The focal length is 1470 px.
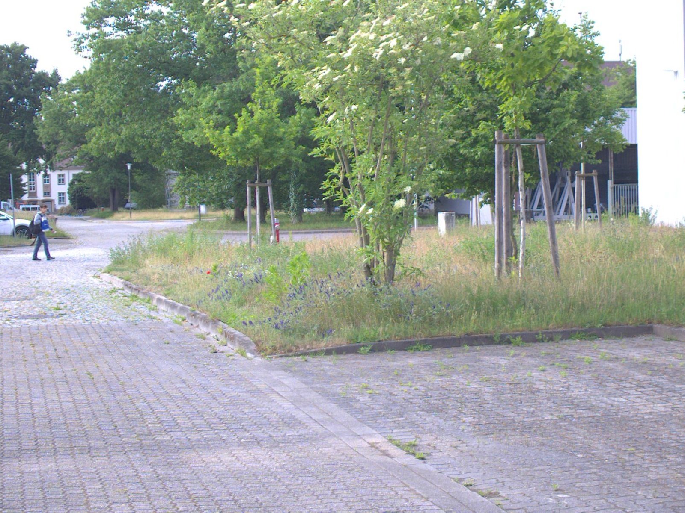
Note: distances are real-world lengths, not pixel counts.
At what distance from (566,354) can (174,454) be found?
19.2 feet

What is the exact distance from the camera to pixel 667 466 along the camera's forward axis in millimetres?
8869

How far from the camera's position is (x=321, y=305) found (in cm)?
1582

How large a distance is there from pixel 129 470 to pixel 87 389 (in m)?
3.72

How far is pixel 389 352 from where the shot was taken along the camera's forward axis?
583 inches

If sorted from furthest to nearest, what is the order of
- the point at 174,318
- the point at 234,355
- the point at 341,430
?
the point at 174,318, the point at 234,355, the point at 341,430

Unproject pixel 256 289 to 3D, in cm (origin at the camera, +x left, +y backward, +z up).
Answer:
(112, -1907, -42)

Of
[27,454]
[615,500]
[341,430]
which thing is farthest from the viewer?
[341,430]

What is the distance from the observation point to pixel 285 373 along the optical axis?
13.8m

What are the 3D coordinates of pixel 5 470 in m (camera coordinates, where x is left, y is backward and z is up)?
(2.14, -9.31, -1.35)

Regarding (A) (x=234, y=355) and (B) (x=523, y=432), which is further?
(A) (x=234, y=355)

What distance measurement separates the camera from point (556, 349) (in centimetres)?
1497

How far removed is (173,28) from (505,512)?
73580 mm

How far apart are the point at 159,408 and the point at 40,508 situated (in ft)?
12.0

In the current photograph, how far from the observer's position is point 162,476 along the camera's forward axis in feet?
29.6

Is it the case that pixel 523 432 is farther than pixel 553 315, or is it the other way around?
pixel 553 315

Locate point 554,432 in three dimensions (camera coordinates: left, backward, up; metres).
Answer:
(-1.47, -10.21, -1.22)

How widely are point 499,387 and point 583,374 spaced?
3.38 ft

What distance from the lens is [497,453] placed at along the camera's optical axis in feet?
31.3

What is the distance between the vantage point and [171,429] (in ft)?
35.0

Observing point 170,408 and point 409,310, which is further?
point 409,310

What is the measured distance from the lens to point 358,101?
15675mm

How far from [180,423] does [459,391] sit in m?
2.48
